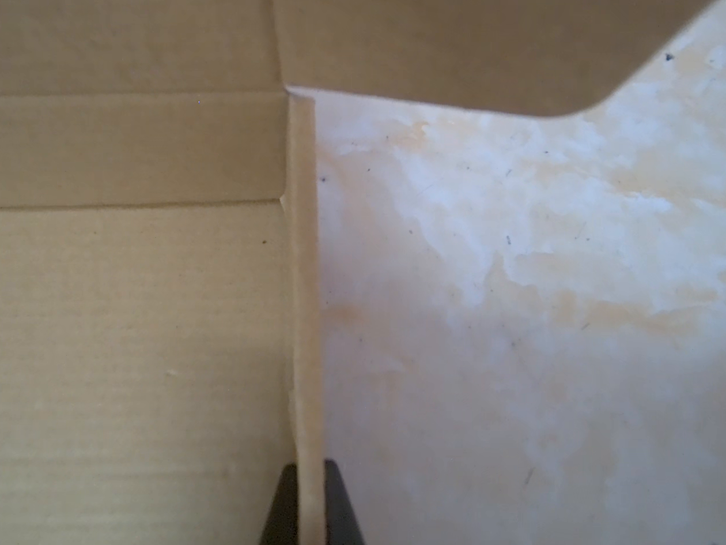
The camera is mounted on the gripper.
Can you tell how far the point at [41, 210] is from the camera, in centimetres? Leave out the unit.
11.2
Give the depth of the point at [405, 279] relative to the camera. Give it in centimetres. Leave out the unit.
14.3
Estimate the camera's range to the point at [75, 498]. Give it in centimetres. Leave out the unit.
9.9
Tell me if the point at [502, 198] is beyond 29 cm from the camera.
no
